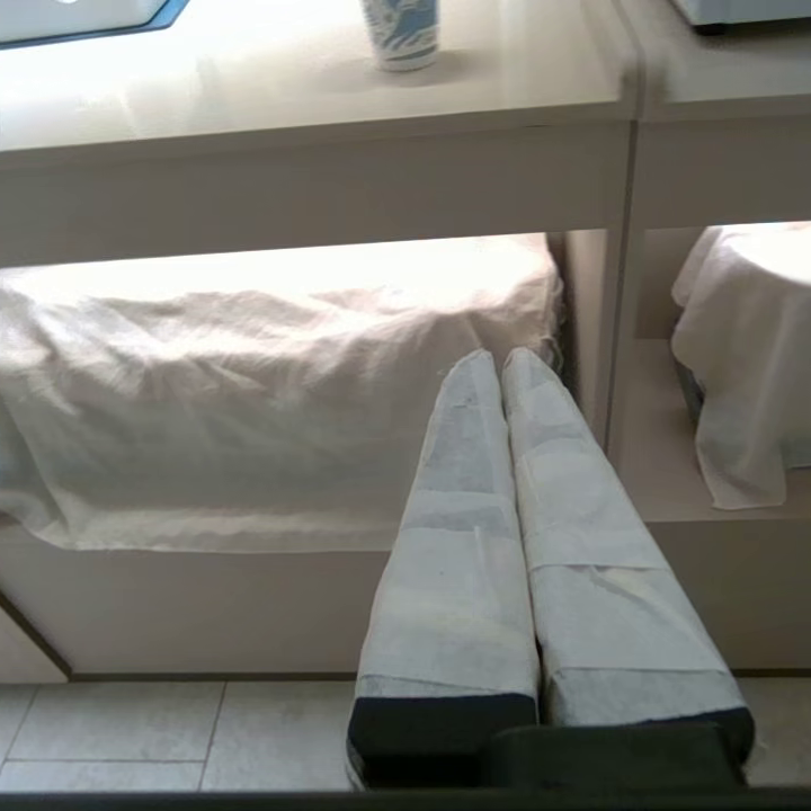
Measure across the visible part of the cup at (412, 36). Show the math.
Real size: about 5.4 cm
Edges: (371, 36), (437, 36)
Size in the image = 437 - 371 = 66 px
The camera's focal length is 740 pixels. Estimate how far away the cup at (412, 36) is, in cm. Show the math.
Distance from the camera = focal length * real size / size in the image = 740 * 5.4 / 66 = 60.5 cm
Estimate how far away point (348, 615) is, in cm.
103.6
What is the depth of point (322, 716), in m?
1.15
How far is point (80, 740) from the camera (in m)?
1.16
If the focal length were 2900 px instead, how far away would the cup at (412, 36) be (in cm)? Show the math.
Distance from the camera = focal length * real size / size in the image = 2900 * 5.4 / 66 = 237.3 cm
